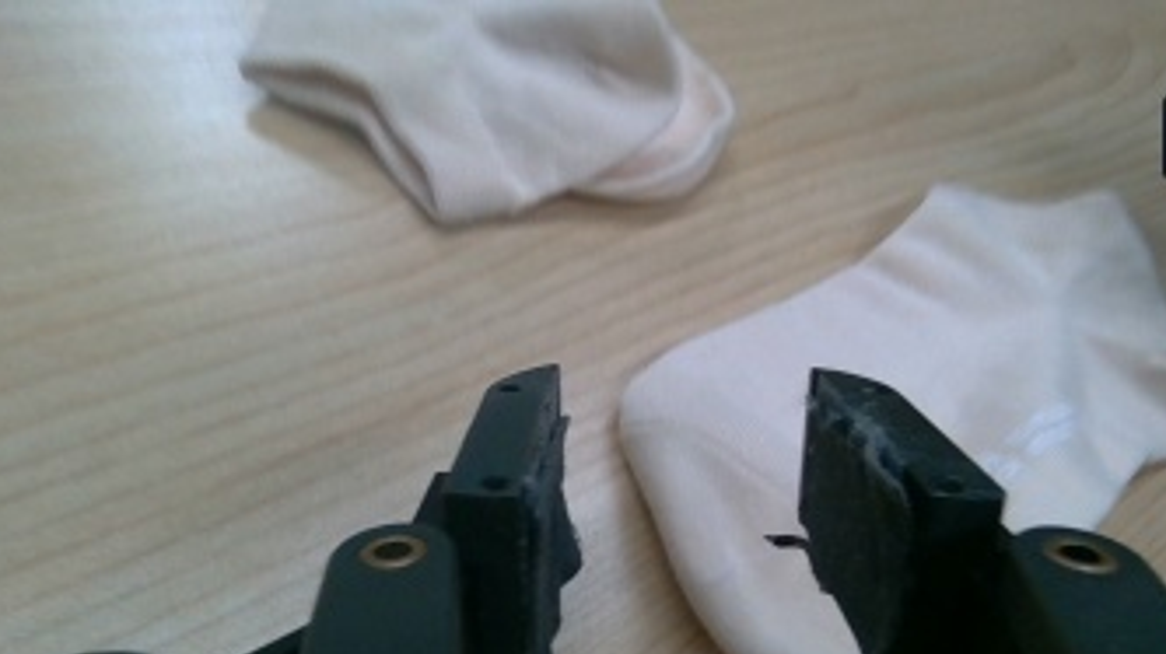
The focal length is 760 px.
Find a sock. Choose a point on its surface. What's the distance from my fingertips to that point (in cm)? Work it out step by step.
Where the fingertips would meet: pixel (674, 470), depth ≈ 11.4 cm
Sock: pixel (519, 99), depth ≈ 17.1 cm
Forward = object depth - fingertip depth = 17.1 - 11.4 = 5.7 cm
Right of the fingertips ≈ -3.0 cm
Down from the fingertips ≈ -8.0 cm
Total distance = √(forward² + right² + down²) = √(5.7² + (-3.0)² + (-8.0)²) = 10.3 cm
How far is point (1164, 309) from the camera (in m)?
0.21
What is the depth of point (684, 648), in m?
0.13
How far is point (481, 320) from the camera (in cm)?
15.3
